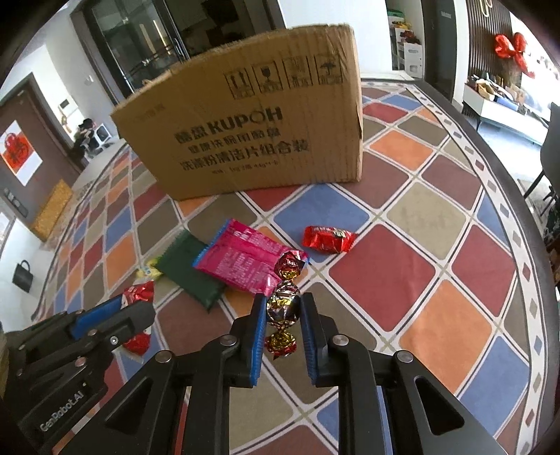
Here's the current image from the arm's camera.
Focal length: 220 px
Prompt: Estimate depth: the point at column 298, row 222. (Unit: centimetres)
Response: 19.6 centimetres.

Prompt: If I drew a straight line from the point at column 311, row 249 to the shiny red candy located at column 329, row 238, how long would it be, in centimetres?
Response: 2.1 centimetres.

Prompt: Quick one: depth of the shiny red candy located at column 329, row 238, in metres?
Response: 0.162 metres.

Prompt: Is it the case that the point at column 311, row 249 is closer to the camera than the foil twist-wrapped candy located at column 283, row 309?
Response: No.

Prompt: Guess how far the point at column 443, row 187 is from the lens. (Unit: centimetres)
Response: 17.8 centimetres.

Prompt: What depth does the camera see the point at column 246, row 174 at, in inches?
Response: 8.3 inches.

